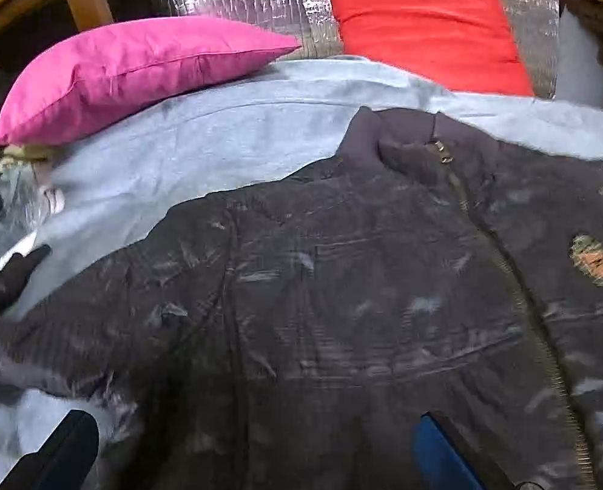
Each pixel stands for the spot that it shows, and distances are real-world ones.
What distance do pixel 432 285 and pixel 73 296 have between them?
0.247 m

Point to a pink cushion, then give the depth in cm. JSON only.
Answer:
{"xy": [128, 71], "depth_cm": 37.3}

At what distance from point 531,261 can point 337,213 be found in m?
0.148

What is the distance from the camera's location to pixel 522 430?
0.136 meters

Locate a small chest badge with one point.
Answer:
(598, 262)

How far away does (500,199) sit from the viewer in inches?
10.78

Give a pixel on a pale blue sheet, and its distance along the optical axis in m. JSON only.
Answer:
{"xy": [230, 132], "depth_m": 0.451}

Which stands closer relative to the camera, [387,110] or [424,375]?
[424,375]

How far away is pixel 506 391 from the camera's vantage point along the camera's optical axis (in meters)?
0.154

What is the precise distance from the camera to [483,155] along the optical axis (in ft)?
1.089

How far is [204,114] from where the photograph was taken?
45.9 centimetres

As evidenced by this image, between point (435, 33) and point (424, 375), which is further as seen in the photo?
point (435, 33)

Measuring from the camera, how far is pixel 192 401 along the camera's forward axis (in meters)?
0.169

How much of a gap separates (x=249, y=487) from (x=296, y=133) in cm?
40.3

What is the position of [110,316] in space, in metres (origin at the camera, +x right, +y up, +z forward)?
(-0.120, -0.042, 0.209)

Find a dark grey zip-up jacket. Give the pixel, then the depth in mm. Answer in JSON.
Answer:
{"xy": [377, 315], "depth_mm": 207}

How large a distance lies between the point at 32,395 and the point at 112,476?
128mm

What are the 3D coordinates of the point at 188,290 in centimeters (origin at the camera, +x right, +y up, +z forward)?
(-7.3, -2.8, 23.1)

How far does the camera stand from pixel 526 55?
0.738m

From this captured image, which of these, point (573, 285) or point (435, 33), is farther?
point (435, 33)

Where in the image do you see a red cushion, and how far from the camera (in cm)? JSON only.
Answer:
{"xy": [426, 28], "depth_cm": 64.2}

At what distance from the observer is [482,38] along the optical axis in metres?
0.623
